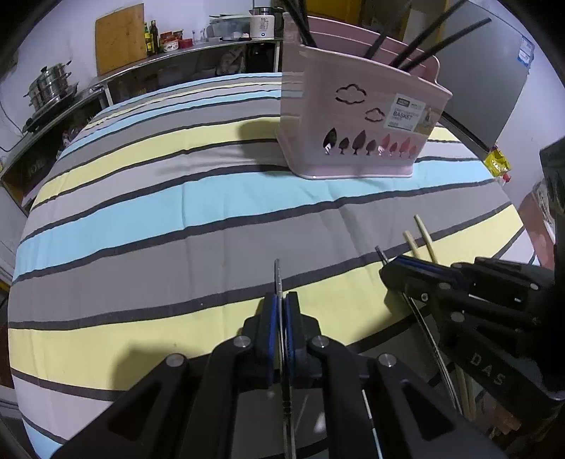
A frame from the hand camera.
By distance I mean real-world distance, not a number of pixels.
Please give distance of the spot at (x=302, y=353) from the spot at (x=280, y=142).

19.4 centimeters

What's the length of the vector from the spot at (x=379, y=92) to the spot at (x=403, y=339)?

17.2 centimeters

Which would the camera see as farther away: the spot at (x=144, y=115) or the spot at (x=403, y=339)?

the spot at (x=144, y=115)

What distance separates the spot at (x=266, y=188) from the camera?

16.8 centimeters

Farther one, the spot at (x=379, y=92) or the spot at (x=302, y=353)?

the spot at (x=379, y=92)

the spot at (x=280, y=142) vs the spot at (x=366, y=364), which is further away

the spot at (x=280, y=142)

